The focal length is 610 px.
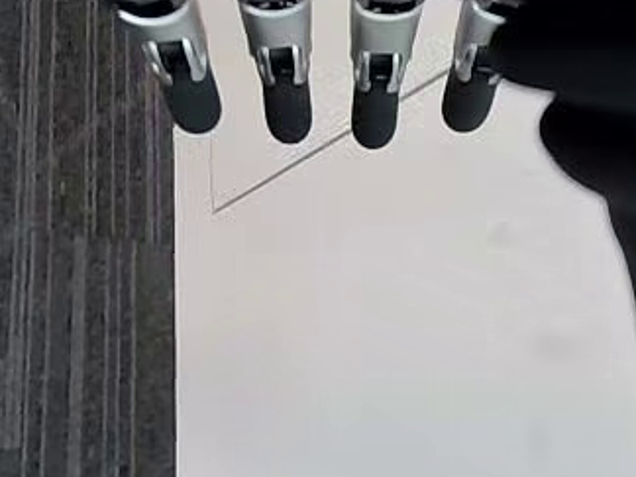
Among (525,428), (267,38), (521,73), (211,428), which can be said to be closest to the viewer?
(521,73)

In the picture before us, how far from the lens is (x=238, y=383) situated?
518mm

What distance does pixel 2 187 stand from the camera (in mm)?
588

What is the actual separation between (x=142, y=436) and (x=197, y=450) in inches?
2.49

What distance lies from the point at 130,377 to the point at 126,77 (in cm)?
31.8

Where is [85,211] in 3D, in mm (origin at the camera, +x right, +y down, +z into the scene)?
(-229, -26, 627)

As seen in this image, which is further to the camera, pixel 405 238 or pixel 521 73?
pixel 405 238

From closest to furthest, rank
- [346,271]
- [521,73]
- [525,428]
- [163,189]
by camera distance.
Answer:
[521,73], [525,428], [346,271], [163,189]

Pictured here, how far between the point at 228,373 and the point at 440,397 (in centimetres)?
26.5

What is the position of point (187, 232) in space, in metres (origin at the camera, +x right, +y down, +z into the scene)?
(-0.134, -0.006, 0.645)

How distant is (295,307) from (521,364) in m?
0.207

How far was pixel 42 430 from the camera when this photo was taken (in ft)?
1.832

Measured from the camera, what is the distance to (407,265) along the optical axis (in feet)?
1.147

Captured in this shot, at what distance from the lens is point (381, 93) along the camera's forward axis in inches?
6.31

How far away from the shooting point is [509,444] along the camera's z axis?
277 mm

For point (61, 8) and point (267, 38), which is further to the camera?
point (61, 8)

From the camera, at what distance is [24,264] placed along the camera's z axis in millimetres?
584

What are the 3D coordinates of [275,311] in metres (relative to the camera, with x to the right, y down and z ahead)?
(-0.033, 0.057, 0.475)

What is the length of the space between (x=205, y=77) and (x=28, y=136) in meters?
0.520

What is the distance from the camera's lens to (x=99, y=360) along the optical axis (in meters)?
0.600

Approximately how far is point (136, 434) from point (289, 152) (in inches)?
12.71

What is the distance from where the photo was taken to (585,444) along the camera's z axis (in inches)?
9.65

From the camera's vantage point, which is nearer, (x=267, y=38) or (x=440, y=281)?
(x=267, y=38)
